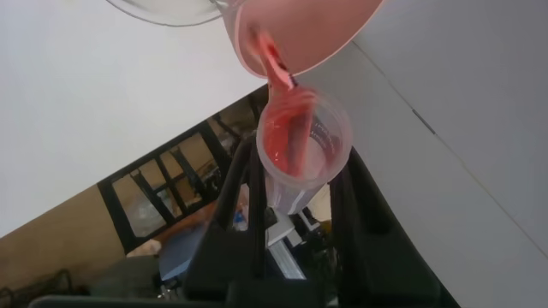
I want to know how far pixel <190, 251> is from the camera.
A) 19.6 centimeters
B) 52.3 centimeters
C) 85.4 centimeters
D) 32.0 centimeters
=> C
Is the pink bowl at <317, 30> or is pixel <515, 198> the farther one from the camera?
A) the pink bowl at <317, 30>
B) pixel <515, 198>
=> B
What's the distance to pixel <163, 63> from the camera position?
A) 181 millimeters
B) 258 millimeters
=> B
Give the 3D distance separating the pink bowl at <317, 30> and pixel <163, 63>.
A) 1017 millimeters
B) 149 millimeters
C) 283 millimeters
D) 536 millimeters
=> B
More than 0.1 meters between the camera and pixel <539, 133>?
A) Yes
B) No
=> A
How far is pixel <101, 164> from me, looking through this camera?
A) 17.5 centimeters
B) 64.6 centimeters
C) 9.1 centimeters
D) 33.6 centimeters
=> D
